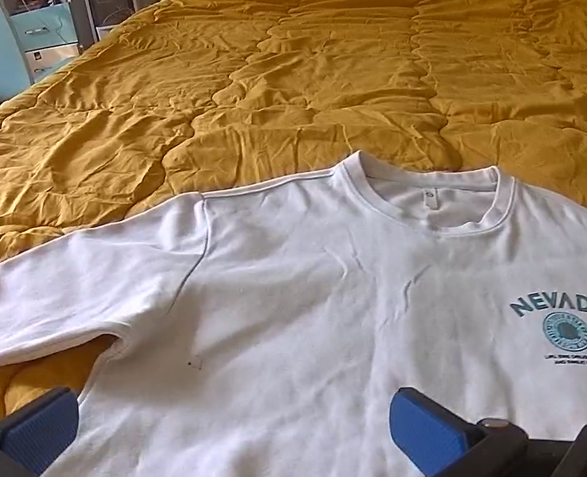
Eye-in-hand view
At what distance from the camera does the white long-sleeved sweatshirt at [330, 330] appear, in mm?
363 mm.
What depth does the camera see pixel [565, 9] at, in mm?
1221 mm.
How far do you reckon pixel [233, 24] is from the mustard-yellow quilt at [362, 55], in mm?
421 mm.
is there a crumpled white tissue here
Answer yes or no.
No.
